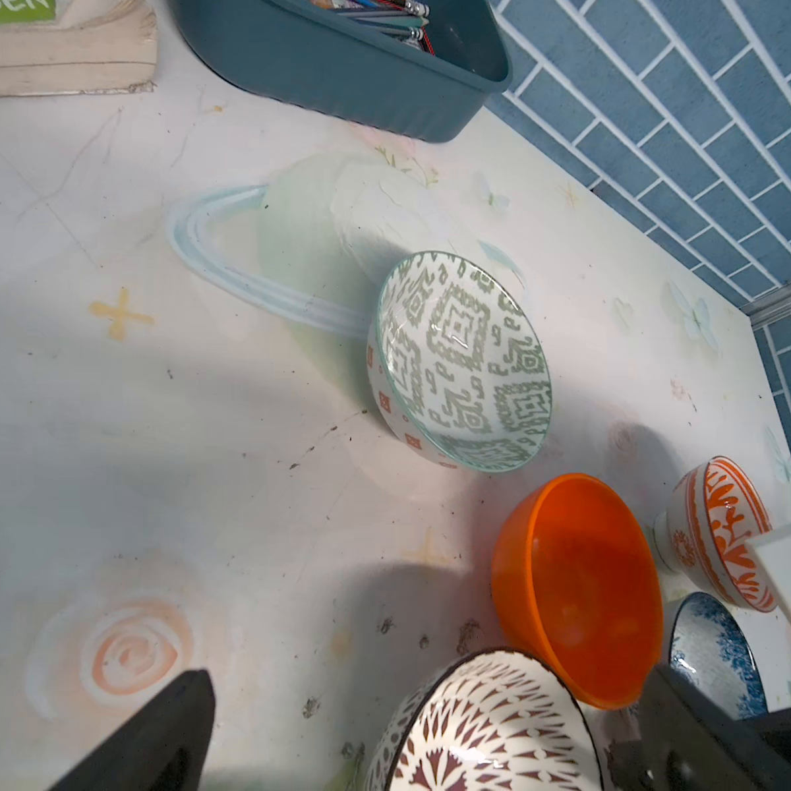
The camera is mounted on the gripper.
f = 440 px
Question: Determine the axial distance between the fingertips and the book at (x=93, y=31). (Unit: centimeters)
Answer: Estimated 18.5 centimeters.

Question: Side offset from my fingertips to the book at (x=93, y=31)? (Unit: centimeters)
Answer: Roughly 14.5 centimeters left.

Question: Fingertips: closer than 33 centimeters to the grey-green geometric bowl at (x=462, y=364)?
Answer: yep

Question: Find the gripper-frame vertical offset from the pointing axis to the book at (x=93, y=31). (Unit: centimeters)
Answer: Go 14.4 centimeters up.

